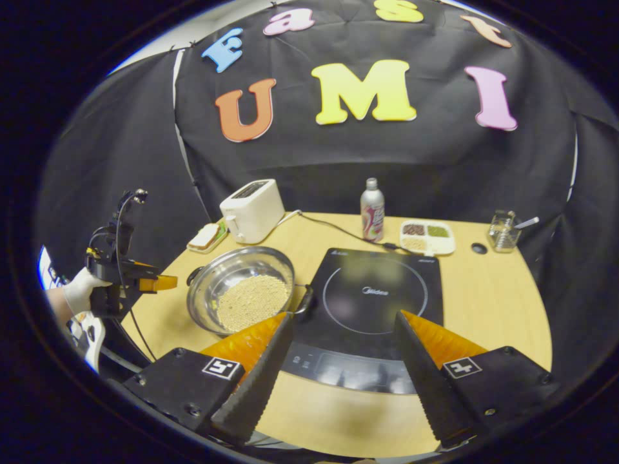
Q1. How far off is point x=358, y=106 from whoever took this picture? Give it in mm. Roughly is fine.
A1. 559

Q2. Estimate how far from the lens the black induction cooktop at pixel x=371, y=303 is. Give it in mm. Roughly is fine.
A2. 343

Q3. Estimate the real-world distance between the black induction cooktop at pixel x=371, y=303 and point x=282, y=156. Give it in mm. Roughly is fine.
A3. 682

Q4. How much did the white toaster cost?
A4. The photo can't show what the toaster cost, so I can't tell.

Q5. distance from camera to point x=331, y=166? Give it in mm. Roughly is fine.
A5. 722

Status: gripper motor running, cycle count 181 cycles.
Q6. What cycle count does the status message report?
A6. The status message reports a count of 181 cycles.

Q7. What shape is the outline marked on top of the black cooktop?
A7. A circle

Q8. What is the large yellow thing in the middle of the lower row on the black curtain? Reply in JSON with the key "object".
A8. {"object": "letter M"}

